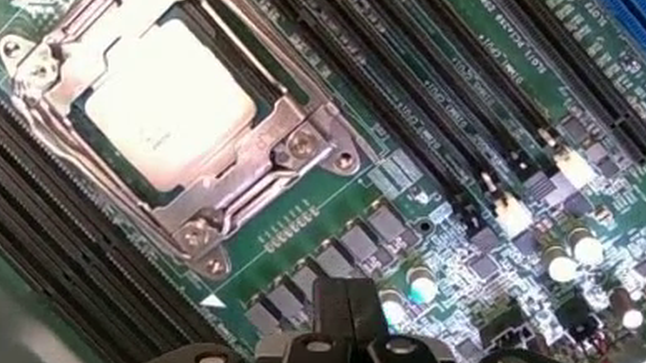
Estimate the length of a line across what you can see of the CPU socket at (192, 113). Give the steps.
True size ≈ 8.3 cm
Edge pixels: (77, 2), (277, 195)
Size in the image = sqrt((277 - 77)^2 + (195 - 2)^2) = 278 px
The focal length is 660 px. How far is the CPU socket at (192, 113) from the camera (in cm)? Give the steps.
Distance from the camera = focal length * true size / size in the image = 660 * 8.3 / 278 = 19.7 cm
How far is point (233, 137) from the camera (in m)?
0.196
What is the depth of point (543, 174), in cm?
17.4
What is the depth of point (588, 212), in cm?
19.5
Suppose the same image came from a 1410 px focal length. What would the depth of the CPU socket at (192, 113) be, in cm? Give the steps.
Distance from the camera = focal length * true size / size in the image = 1410 * 8.3 / 278 = 42.1 cm
